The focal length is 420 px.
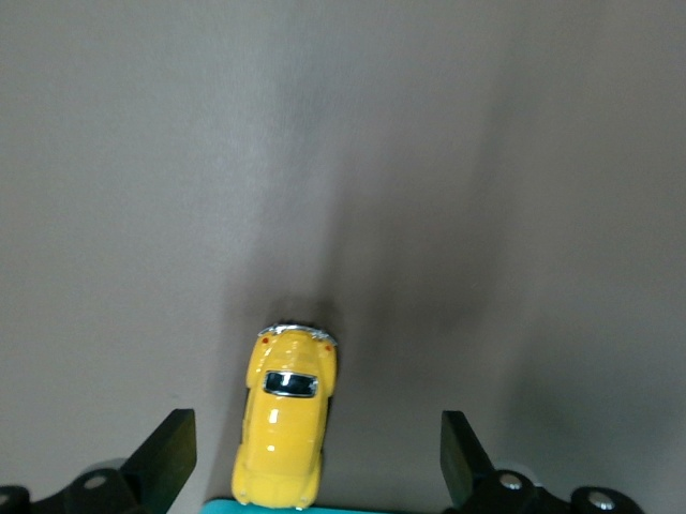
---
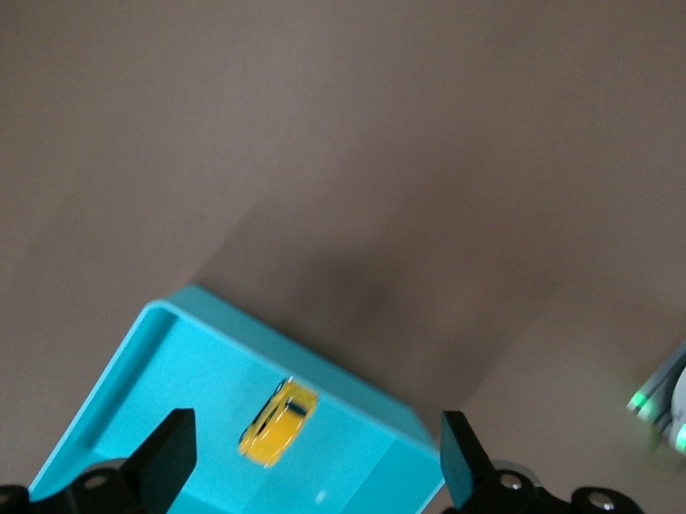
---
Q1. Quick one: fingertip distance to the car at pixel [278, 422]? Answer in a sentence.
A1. The gap from the gripper tips to the car at pixel [278, 422] is around 28.1 centimeters.

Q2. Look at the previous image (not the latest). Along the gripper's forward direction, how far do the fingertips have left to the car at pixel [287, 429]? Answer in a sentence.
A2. Looking down the gripper's axis, the fingertips are behind the car at pixel [287, 429] by 3.3 centimeters.

